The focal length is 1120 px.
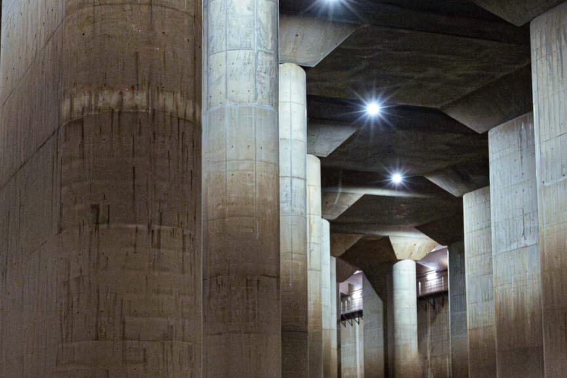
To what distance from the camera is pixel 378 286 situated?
6054 cm

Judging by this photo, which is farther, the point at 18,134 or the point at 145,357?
the point at 18,134

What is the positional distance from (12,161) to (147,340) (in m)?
3.85

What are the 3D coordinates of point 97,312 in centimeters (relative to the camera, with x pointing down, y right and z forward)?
(112, -168, 1008)

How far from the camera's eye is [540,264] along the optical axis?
2796 cm

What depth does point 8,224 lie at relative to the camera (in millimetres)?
12961

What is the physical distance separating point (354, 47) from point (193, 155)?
21120 millimetres

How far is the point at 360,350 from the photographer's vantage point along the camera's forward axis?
2654 inches

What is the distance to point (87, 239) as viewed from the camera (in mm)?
10241

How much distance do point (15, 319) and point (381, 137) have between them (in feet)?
96.8

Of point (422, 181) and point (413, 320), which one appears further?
point (413, 320)

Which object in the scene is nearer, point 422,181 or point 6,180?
point 6,180

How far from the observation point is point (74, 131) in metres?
10.6

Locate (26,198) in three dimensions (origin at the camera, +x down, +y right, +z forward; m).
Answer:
(0.10, -2.79, 12.12)

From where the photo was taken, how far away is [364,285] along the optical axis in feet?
204

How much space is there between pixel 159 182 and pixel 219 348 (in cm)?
1063

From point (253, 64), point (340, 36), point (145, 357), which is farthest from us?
point (340, 36)

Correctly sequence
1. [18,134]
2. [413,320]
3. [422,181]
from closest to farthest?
[18,134], [422,181], [413,320]

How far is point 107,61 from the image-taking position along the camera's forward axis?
34.7ft

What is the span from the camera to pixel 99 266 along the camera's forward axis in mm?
10172

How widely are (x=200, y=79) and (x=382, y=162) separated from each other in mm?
32885

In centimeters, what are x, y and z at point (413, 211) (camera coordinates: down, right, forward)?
(106, 604, 5193)

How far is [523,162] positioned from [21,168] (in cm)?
2474
